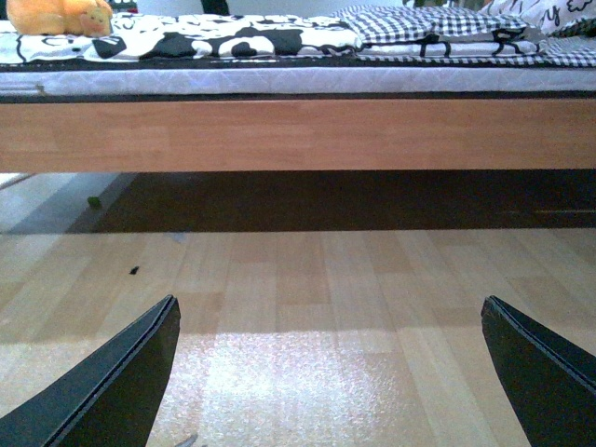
**Checking: how far is the spot at [199, 94] from the spot at [222, 327] (cm)?**
53.9

**For this image, is the camera closer to the spot at [52, 392] or not, when compared with the spot at [222, 327]?**
Yes

**In the actual world, the spot at [137, 433] is how far from the spot at [269, 93] (cm)?**
85.4

**How much distance separates the camera from the spot at [137, 433] (cm)?**
8.1

